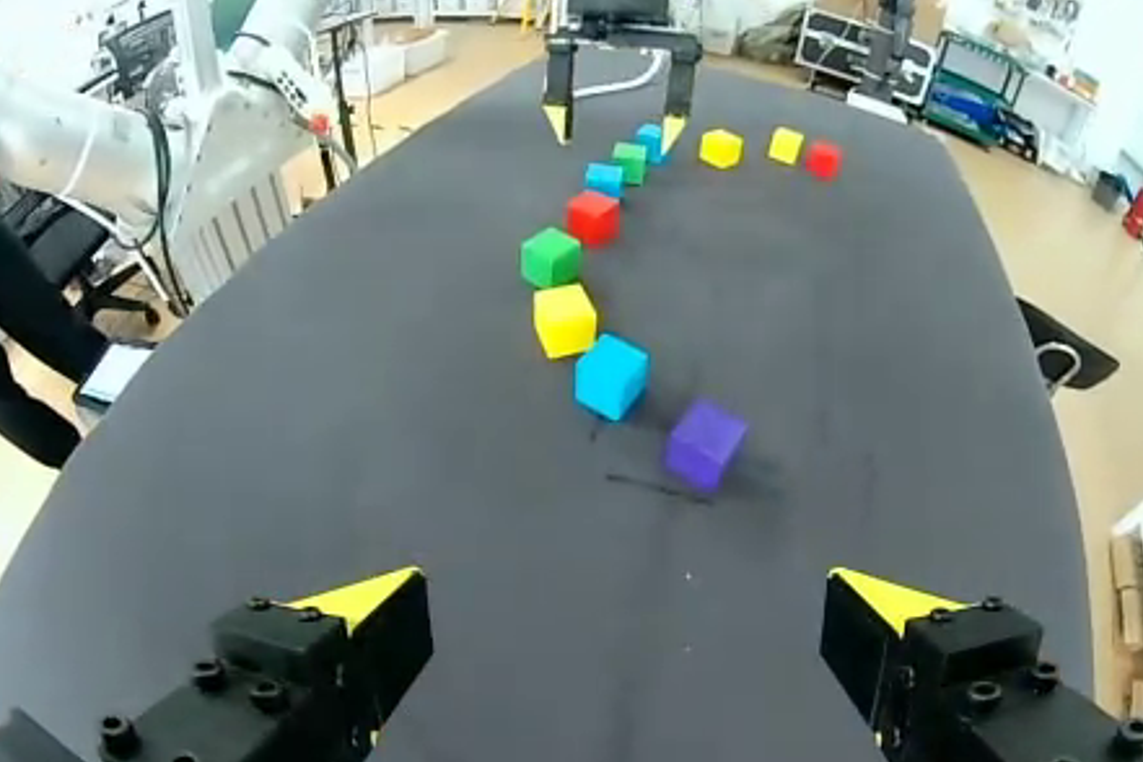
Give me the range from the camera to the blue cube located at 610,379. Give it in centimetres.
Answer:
about 29.4 cm
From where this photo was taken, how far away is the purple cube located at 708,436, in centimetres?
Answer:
about 27.0 cm
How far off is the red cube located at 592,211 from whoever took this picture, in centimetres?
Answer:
about 40.2 cm
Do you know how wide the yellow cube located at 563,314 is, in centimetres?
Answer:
about 3.7 cm
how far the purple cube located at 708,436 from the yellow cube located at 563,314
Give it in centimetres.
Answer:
about 11.4 cm
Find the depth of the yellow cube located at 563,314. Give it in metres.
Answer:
about 0.318 m
